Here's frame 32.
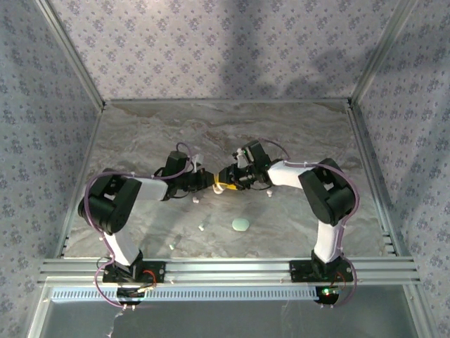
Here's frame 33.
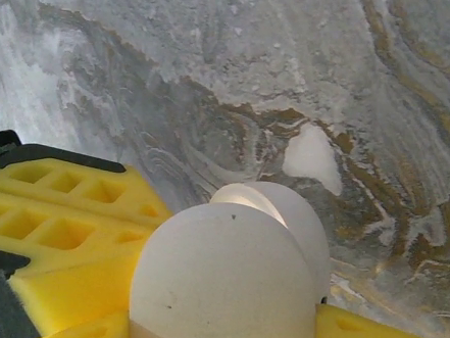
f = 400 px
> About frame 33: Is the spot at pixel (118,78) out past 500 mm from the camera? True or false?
false
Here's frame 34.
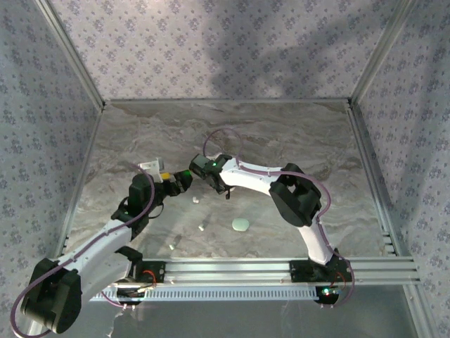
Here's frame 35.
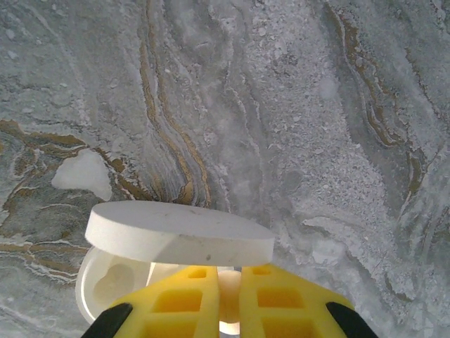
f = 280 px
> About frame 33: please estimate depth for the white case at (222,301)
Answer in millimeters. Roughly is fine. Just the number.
78
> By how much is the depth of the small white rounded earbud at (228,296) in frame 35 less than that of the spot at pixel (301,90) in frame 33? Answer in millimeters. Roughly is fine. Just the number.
25
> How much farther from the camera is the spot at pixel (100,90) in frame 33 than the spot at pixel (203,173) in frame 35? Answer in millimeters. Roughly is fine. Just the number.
96
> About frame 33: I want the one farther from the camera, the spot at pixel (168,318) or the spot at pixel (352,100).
spot at pixel (352,100)
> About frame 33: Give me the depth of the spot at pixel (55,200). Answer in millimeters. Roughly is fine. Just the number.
105
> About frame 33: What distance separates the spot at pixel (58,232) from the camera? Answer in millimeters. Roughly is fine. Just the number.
95
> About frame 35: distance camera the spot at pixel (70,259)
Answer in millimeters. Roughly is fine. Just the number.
106
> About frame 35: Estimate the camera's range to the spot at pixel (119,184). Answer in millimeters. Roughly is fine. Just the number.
111
